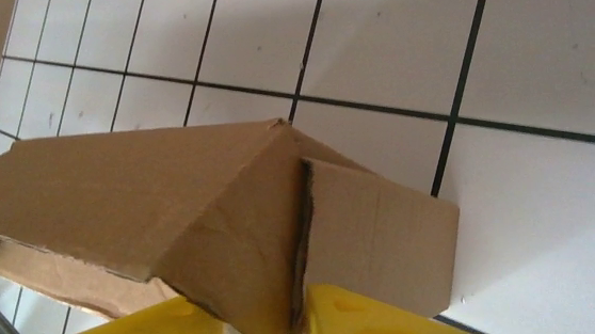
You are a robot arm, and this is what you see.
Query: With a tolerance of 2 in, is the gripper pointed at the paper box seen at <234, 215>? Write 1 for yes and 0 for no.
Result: 1
